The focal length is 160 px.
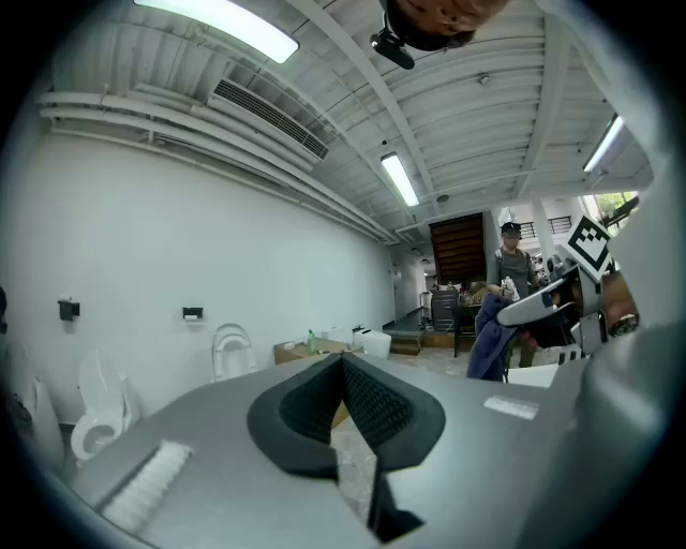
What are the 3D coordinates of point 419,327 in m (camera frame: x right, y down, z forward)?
(1.754, 1.239, 3.500)

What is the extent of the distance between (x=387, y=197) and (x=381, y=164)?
0.858 meters

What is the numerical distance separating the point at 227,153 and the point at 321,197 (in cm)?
122.8

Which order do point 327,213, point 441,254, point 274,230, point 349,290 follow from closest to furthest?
point 274,230 → point 327,213 → point 349,290 → point 441,254

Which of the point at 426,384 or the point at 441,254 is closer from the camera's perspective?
the point at 426,384

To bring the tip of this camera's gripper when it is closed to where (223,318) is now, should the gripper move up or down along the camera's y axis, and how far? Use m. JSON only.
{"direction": "down", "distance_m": 0.362}

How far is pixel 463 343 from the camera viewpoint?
248.3 cm

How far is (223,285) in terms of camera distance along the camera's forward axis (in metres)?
1.331

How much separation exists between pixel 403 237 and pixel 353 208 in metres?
2.067

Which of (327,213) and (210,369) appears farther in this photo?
(327,213)

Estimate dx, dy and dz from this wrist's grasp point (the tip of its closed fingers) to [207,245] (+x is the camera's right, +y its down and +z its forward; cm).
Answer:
(-128.2, -32.9, 113.0)

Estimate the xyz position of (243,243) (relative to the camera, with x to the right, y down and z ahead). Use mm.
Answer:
(-1054, -322, 1535)

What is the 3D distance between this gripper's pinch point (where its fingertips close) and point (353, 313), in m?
2.862

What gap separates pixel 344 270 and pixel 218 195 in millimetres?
2142

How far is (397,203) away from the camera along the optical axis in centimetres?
288.8

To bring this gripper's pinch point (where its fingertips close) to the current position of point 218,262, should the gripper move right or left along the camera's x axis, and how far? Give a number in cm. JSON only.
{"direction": "left", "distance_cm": 120.2}

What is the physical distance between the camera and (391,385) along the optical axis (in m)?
0.067

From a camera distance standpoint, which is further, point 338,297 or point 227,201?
point 338,297

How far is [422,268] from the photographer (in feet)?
17.187

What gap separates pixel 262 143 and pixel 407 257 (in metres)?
5.038

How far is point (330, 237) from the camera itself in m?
2.663

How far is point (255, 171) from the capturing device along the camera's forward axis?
153.1cm

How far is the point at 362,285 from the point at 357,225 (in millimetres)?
1201

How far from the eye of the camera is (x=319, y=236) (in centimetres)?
246.3

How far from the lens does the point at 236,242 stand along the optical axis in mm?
1470

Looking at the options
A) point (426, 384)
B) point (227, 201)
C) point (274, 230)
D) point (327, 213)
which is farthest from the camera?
point (327, 213)

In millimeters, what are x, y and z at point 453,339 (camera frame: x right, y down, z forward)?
(2107, 1250, 2667)
